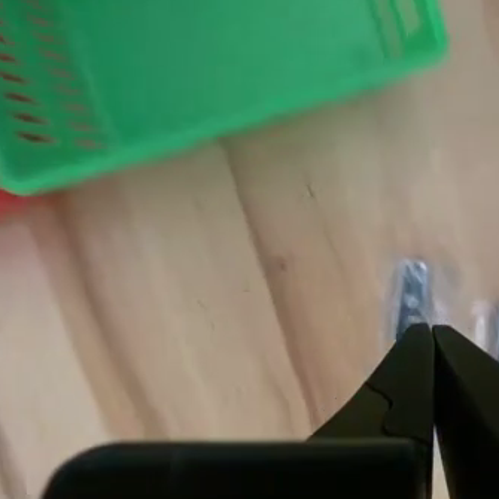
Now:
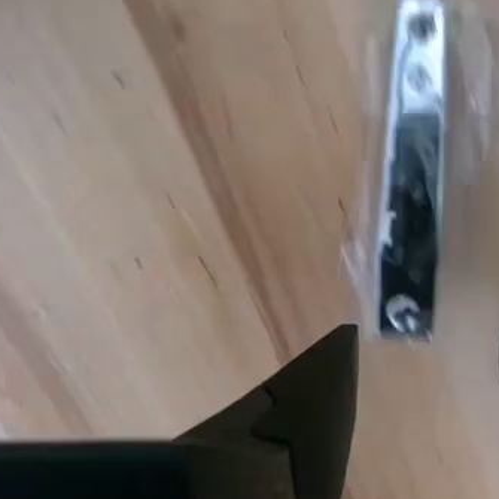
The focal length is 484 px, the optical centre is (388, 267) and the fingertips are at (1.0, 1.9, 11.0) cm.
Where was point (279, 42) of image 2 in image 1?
[336, 274]
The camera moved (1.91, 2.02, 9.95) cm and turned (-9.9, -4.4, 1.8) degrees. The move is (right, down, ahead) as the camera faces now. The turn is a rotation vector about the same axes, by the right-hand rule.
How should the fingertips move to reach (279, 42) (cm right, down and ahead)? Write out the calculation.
Same point in image 1: (336, 274)
Lens distortion: small
With the camera's turn undone = (336, 274) rotated by (9.9, 4.4, -1.8) degrees = (372, 191)
Disparity in y = 191 - 42 = 149 px
Pixels from centre = 191 - 267 = -76 px
Depth = (focal length * move down - pixels from centre * move ahead) / disparity = (484 * 2.02 - (-76) * 9.95) / 149 = (977.68 - (-756.2)) / 149 = 1733.88 / 149 = 11.6 cm
Right of the camera = (x - centre x) * depth / focal length = (279 - 388) * 11.6 / 484 = -2.6 cm
Down from the camera = (y - centre y) * depth / focal length = (42 - 267) * 11.6 / 484 = -5.4 cm
From the fingertips = (right, down, depth) - fingertips = (-2.6, -5.4, 11.6) - (1.0, 1.9, 11.0) = (-3.6, -7.3, 0.6) cm
Between the fingers? no
